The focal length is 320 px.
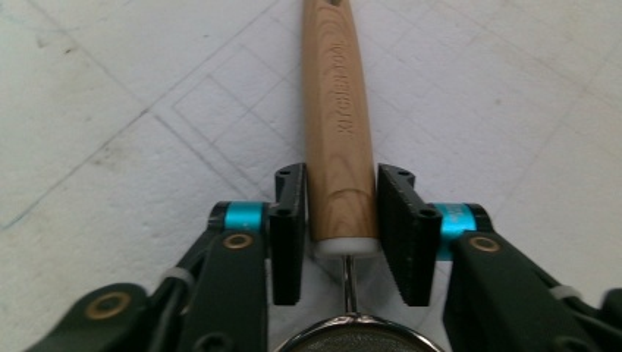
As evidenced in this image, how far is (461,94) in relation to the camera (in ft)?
0.43

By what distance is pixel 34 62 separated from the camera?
133 millimetres

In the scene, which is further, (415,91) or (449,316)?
(415,91)

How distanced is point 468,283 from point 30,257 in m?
0.14

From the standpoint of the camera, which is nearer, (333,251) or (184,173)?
(333,251)

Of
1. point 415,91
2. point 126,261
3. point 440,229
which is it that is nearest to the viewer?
point 440,229

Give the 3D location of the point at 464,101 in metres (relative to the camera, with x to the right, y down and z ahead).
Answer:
(0.062, -0.030, 0.129)

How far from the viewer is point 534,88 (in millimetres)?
131

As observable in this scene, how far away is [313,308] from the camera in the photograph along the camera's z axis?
0.10 meters

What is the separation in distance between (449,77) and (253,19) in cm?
8.9

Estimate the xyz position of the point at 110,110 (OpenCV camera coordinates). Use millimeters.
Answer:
(-80, -26, 126)

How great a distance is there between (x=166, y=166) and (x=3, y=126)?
6.8 centimetres

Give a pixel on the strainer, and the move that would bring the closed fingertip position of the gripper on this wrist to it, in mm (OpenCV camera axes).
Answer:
[360, 332], offset (2, 30, -37)

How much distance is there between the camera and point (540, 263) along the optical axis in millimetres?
109

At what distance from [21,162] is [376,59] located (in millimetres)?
145

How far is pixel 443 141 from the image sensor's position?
123 mm

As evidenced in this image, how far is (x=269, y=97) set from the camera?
0.13m

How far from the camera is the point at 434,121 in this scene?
126mm

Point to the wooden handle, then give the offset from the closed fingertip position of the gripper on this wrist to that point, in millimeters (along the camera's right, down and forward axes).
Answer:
(338, 110), offset (-1, -27, -17)
